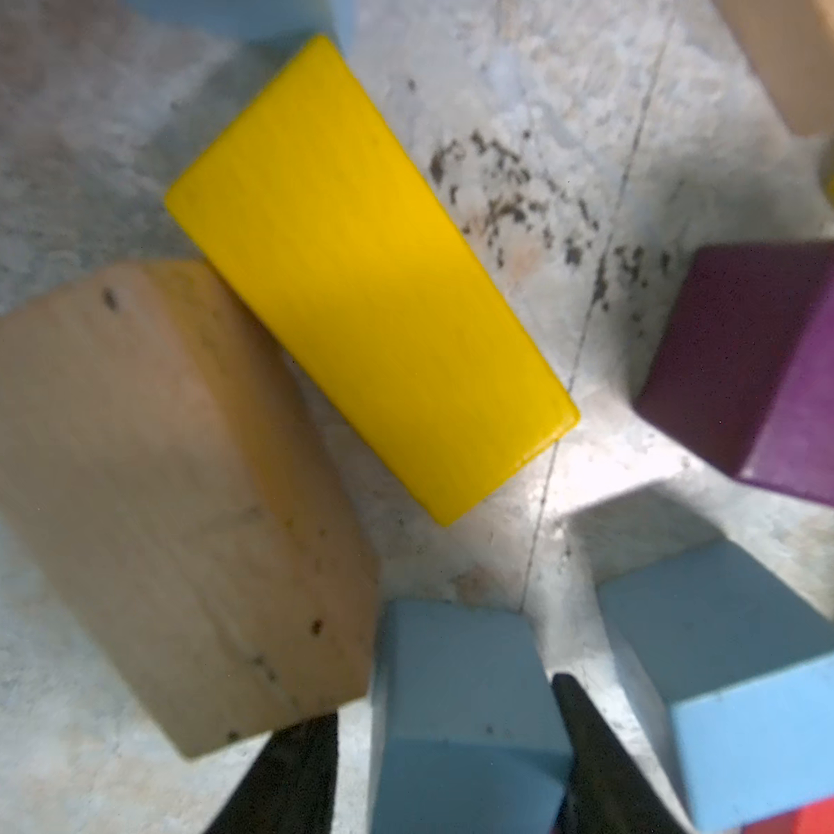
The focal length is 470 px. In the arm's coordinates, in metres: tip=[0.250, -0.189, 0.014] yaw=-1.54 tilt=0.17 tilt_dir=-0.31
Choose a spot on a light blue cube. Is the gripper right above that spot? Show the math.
Light blue cube: at (461, 671)
Going straight down, the gripper lands at: (441, 689)
Error right in the image ≈ 0.002 m
Error up in the image ≈ 0.013 m
Image right, in the arm's axes = (cos(yaw), sin(yaw)) = (cos(-1.54), sin(-1.54)) = (0.031, -1.000)
Image up, in the arm's axes = (-sin(yaw), cos(yaw)) = (1.000, 0.031)
Move = error right * image right + error up * image up = 0.002 * (0.031, -1.000) + 0.013 * (1.000, 0.031) = (0.013, -0.002) m
Target = tip + move = (0.250, -0.189) + (0.013, -0.002) = (0.263, -0.191) m
Distance to move = sqrt(0.013^2 + (-0.002)^2) = 0.013 m
Lined up (within 0.02 m)? 0.013 < 0.02, so yes
